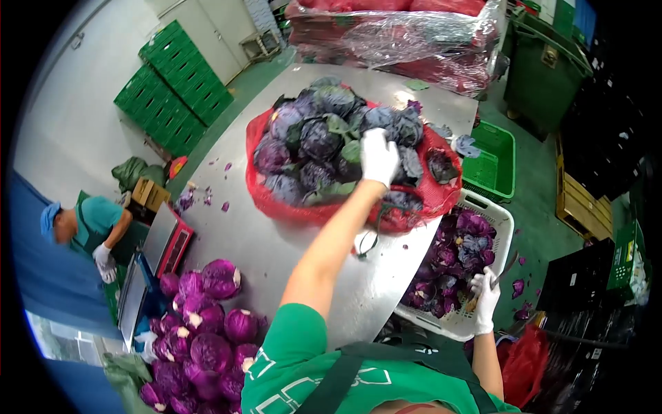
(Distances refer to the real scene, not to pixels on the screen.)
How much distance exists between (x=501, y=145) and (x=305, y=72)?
1348mm

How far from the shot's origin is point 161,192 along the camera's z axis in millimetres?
1761

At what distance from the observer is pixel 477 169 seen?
130.2cm

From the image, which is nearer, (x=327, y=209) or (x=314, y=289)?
(x=314, y=289)

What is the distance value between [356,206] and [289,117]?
366 millimetres

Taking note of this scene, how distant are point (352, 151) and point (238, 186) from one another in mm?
489

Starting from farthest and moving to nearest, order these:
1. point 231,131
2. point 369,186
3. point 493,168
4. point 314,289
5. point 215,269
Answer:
point 493,168
point 231,131
point 215,269
point 369,186
point 314,289

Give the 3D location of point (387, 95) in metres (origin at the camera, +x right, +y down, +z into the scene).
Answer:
(0.210, -0.470, 0.772)

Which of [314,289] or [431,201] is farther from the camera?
[431,201]

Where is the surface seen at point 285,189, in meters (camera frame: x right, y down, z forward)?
(-0.144, -0.055, 0.587)

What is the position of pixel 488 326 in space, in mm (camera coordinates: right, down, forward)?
(321, 248, 308)

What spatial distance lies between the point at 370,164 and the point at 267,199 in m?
0.278

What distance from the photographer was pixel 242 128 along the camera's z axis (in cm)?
89.9

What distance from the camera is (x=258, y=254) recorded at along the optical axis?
635 millimetres

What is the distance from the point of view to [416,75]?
0.738m

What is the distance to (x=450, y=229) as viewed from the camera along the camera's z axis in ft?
2.769

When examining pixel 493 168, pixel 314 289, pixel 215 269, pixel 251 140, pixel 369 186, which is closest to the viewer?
pixel 314 289

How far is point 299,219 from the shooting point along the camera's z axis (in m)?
0.548

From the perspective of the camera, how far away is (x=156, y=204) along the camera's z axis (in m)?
1.657

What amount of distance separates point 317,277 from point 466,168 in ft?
4.959

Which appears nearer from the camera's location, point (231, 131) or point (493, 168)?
point (231, 131)

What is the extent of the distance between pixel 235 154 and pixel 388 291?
0.800 meters

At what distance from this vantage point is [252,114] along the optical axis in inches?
36.85
